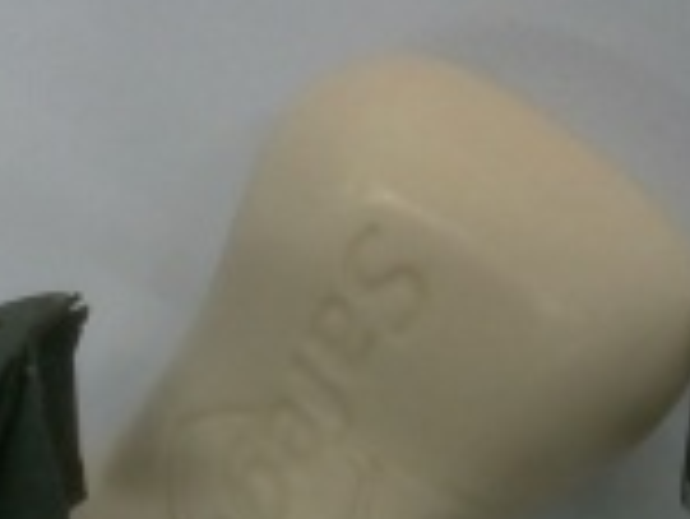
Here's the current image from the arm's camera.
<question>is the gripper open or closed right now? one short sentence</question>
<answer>The gripper is open.</answer>
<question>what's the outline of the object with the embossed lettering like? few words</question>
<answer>Rounded end, narrowing in the middle</answer>
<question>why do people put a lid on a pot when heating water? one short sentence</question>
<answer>A lid keeps the heat in so the water boils faster.</answer>
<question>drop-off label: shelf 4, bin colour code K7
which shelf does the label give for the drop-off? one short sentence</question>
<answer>The label says shelf 4.</answer>
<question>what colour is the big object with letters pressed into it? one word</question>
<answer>Cream</answer>
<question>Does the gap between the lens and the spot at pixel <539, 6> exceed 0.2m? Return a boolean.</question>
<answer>false</answer>
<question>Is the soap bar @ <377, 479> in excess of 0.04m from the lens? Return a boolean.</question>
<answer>true</answer>
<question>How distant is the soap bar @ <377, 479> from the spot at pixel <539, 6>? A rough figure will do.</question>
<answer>The distance separating the spot at pixel <539, 6> and the soap bar @ <377, 479> is roughly 0.06m.</answer>
